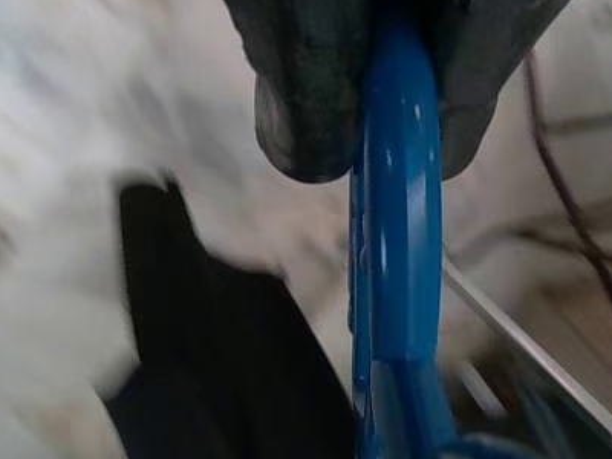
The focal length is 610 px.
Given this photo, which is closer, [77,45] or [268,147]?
[268,147]

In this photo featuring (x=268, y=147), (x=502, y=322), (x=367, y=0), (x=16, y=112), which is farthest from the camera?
(x=16, y=112)

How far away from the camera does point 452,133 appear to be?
0.078m

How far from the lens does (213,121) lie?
0.974 metres

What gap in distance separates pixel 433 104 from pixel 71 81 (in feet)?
2.945

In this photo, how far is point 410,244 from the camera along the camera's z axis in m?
0.068

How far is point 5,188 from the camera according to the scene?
36.97 inches

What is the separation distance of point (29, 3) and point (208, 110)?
27.9 cm

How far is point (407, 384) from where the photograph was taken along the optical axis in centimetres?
7.1

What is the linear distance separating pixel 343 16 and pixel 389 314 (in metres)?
0.034

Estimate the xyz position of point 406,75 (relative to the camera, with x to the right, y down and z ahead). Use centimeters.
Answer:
(1.1, -1.7, 6.5)

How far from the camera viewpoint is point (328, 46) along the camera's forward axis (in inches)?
2.55

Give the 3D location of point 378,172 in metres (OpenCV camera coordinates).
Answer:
(0.008, -0.006, 0.066)

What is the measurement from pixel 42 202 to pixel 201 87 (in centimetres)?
30.2

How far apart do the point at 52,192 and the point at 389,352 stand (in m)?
0.978

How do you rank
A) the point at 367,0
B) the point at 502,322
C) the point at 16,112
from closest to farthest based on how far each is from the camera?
the point at 367,0, the point at 502,322, the point at 16,112

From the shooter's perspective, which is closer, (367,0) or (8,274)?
(367,0)

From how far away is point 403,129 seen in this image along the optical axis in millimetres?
65

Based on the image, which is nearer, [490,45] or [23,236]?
[490,45]

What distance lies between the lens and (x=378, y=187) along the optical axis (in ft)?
0.218

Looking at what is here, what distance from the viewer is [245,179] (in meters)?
1.063

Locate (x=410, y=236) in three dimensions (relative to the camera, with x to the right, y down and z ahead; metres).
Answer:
(0.012, 0.001, 0.067)

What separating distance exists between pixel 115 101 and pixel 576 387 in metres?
0.726
